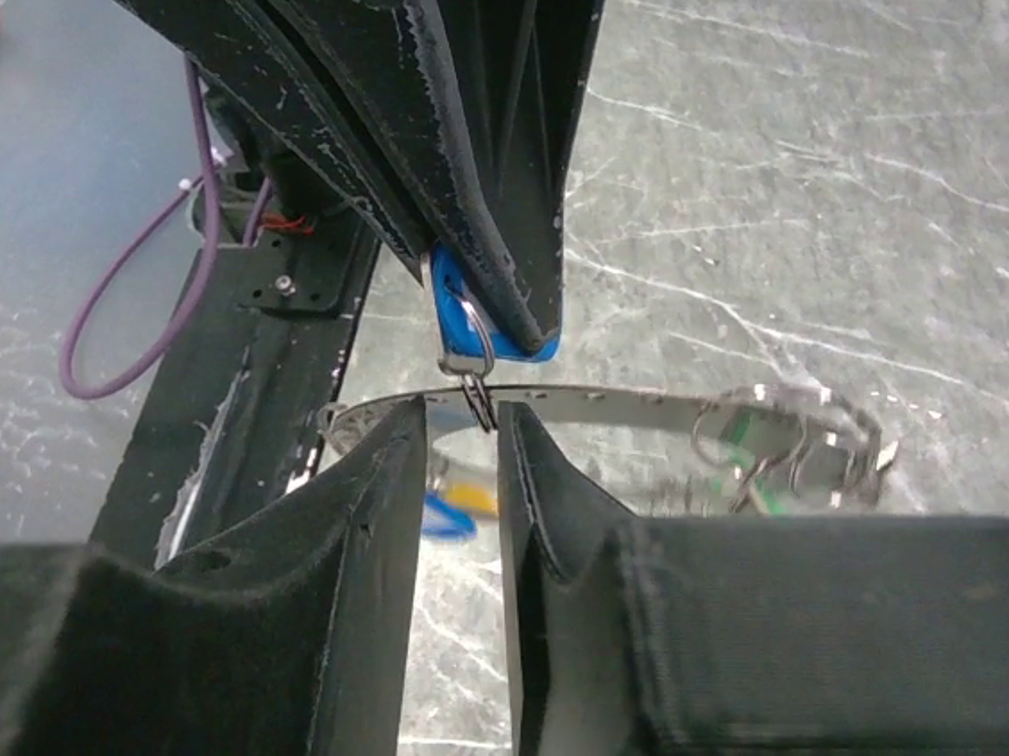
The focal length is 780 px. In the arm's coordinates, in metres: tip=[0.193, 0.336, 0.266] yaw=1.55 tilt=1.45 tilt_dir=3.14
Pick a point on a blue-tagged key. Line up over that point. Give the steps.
Blue-tagged key: pixel (453, 315)
Going straight down, the gripper lands at: (563, 662)
Offset right in the image ≈ 0.005 m (measured in the arm's xy plane; from this camera angle, the point appears left of the landing spot)
Offset up in the image ≈ 0.004 m
Image right, in the arm's axes = (cos(yaw), sin(yaw)) = (cos(1.55), sin(1.55)) = (0.021, 1.000)
Image up, in the arm's axes = (-sin(yaw), cos(yaw)) = (-1.000, 0.021)
Move = offset right × image right + offset up × image up = 0.005 × (0.021, 1.000) + 0.004 × (-1.000, 0.021) = (-0.004, 0.005) m
Goal = tip + move = (0.193, 0.336) + (-0.004, 0.005) = (0.189, 0.341) m
Length of the move = √((-0.004)² + 0.005²) = 0.006 m
Already lined up (within 0.02 m)? 0.006 < 0.02, so yes
